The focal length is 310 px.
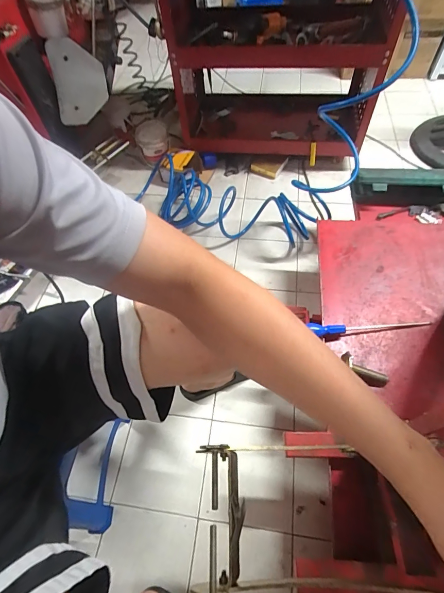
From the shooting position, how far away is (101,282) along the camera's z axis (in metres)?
0.269

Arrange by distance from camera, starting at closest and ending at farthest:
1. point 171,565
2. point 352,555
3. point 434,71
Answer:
point 352,555, point 171,565, point 434,71

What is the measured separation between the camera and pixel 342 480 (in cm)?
53.3

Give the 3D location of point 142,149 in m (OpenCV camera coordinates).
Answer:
(-0.298, -0.555, 1.185)

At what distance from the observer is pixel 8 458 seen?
0.377 meters

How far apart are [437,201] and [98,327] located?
2.927ft

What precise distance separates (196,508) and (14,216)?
0.700 meters

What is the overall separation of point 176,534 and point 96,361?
50.8cm

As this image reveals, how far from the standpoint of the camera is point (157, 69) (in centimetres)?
145.3

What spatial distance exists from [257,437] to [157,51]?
1582mm

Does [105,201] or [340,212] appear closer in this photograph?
[105,201]

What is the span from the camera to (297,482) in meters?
0.690

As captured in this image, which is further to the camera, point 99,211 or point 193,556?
point 193,556

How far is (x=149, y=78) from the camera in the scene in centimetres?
152.2

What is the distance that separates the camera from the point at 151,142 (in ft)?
3.820

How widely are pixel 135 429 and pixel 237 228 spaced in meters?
0.711

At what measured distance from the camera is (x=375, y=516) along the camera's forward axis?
0.488 meters

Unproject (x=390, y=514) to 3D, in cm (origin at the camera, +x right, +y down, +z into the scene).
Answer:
(22.9, 29.6, 42.7)

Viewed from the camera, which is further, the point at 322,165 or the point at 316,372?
the point at 322,165

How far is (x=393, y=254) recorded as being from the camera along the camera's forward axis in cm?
76.2

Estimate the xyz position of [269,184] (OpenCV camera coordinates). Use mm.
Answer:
(178, -424, 1189)

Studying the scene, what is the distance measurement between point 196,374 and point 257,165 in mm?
1014

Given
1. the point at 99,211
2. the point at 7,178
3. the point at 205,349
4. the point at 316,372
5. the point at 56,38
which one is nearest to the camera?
the point at 7,178
